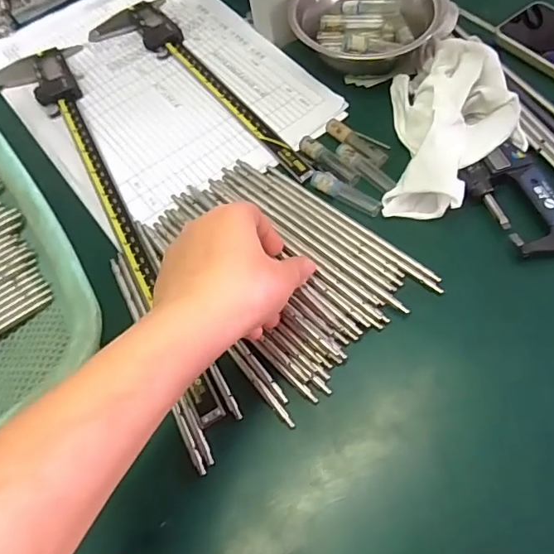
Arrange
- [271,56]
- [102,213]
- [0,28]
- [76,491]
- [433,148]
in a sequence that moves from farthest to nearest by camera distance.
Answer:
1. [0,28]
2. [271,56]
3. [102,213]
4. [433,148]
5. [76,491]

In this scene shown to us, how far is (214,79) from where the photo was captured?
44.3 centimetres

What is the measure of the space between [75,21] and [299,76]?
0.239 m

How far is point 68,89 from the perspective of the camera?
0.449 meters

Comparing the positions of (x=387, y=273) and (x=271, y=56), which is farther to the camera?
(x=271, y=56)

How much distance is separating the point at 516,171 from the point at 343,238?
0.142 meters

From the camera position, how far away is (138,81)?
458 millimetres

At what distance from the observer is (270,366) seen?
12.76 inches

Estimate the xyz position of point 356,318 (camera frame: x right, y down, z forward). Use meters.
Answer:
(0.054, 0.027, 0.327)

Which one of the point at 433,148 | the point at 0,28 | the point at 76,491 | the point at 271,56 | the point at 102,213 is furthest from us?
the point at 0,28

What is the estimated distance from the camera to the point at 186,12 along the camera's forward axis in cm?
49.0

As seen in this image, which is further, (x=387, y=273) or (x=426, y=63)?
(x=426, y=63)

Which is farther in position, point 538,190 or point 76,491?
point 538,190

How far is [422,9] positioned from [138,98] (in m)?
0.259

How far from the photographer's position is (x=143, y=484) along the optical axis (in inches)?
11.86

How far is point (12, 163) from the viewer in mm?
332

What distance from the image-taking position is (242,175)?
1.291 ft

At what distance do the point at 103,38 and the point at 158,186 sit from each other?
7.56 inches

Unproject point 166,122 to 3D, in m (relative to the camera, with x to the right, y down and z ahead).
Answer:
(-0.091, -0.132, 0.434)

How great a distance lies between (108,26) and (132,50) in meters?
0.044

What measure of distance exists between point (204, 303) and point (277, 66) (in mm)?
298

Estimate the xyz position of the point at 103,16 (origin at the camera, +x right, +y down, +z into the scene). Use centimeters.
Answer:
(-16.9, -26.0, 50.6)

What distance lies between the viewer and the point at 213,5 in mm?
486
